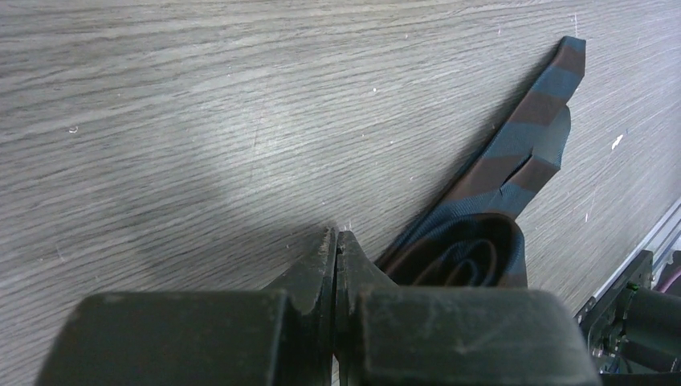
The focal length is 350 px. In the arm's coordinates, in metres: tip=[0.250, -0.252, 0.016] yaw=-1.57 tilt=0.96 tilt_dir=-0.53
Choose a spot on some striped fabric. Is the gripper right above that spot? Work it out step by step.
Striped fabric: at (459, 248)
Where the gripper would land: (330, 235)
Gap right in the picture ≈ 0.076 m
Gap up in the picture ≈ -0.014 m
Picture right, in the arm's axes = (cos(yaw), sin(yaw)) = (cos(-1.57), sin(-1.57)) = (0.001, -1.000)
Picture up, in the arm's axes = (-sin(yaw), cos(yaw)) = (1.000, 0.001)
Move = gap right × picture right + gap up × picture up = 0.076 × (0.001, -1.000) + (-0.014) × (1.000, 0.001) = (-0.014, -0.076) m
New position = tip + move = (0.250, -0.252) + (-0.014, -0.076) = (0.236, -0.328) m
Length of the move = √((-0.014)² + (-0.076)²) = 0.077 m
Lined up (within 0.02 m)? 0.077 ≥ 0.02, so no
